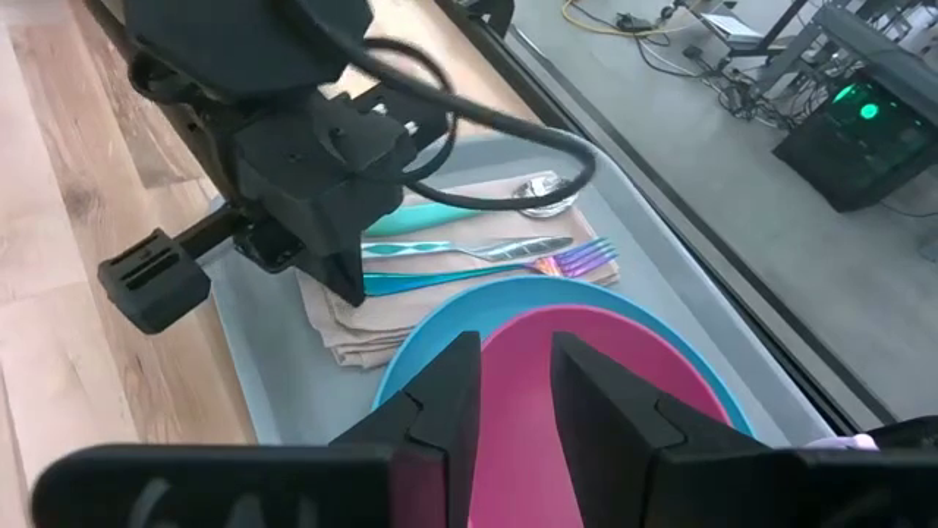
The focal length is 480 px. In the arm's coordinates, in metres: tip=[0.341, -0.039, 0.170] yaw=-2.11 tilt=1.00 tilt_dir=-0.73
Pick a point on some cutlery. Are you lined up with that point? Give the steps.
Cutlery: pixel (484, 250)
Where the gripper would land, going straight down: (390, 490)
Error right in the image ~ 0.055 m
Error up in the image ~ 0.175 m
Image right, in the arm's axes = (cos(yaw), sin(yaw)) = (cos(-2.11), sin(-2.11)) = (-0.513, -0.858)
Image up, in the arm's axes = (-sin(yaw), cos(yaw)) = (0.858, -0.513)
Move = error right * image right + error up * image up = 0.055 * (-0.513, -0.858) + 0.175 * (0.858, -0.513) = (0.122, -0.137) m
Goal = tip + move = (0.341, -0.039) + (0.122, -0.137) = (0.463, -0.176) m
Distance to move = sqrt(0.122**2 + (-0.137)**2) = 0.183 m
Lined up (within 0.02 m)? 0.183 >= 0.02, so no
